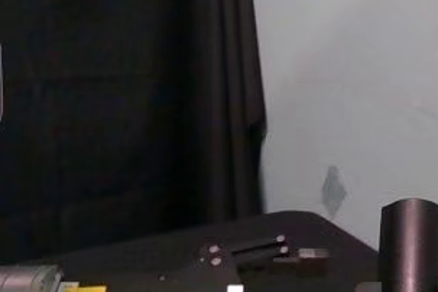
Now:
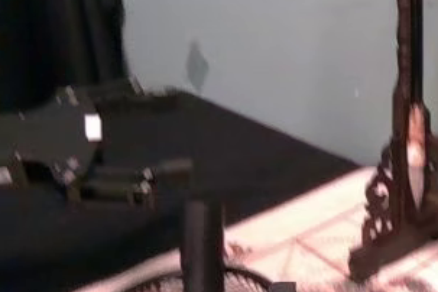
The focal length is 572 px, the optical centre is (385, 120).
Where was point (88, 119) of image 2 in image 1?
[231, 290]
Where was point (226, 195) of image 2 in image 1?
out of view
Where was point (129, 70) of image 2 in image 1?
[263, 183]
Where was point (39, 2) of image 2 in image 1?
[191, 114]
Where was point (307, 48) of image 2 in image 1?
out of view
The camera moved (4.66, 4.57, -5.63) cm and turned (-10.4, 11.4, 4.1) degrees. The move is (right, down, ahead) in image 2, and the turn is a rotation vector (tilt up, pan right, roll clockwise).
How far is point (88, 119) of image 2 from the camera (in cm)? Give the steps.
Match in image 1: (231, 290)
Lens distortion: small
Without the rotation = (231, 290) rotated by (10.4, -11.4, -4.1) degrees = (119, 205)
Disparity in y = 205 - 119 = 86 px
Pixels from centre = 205 - 120 = 85 px
Depth = (focal length · move down - pixels from centre · move ahead) / disparity = (572 · 4.57 - 85 · (-5.63)) / 86 = (2614.04 - (-478.55)) / 86 = 3092.59 / 86 = 36.0 cm
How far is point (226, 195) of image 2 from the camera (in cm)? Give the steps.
Match in image 1: out of view, so can't triangulate
Estimated depth ≈ 54.6 cm
